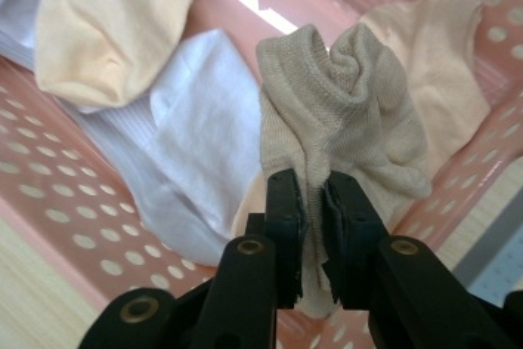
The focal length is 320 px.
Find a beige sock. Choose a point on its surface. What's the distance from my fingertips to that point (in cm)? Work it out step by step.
Where the fingertips would meet: at (307, 196), depth ≈ 11.2 cm
Beige sock: at (107, 40), depth ≈ 17.3 cm
Ahead = object depth − fingertip depth = 17.3 − 11.2 = 6.1 cm
Right of the fingertips ≈ -10.4 cm
Down from the fingertips ≈ -8.1 cm
Straight-line distance = √(ahead² + right² + down²) = √(6.1² + (-10.4)² + (-8.1)²) = 14.5 cm
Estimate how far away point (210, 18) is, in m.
0.20
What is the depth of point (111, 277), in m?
0.12
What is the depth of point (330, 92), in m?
0.09
